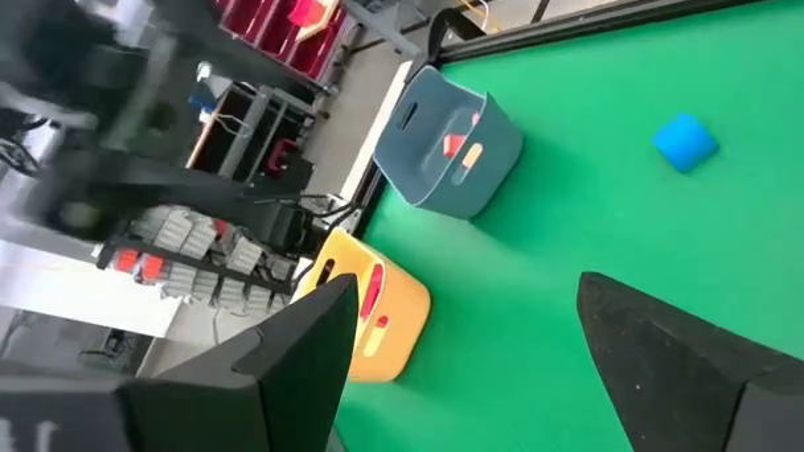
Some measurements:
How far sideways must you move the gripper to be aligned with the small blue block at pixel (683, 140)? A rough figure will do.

Right 175 mm

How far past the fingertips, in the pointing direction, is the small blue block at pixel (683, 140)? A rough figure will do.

208 mm

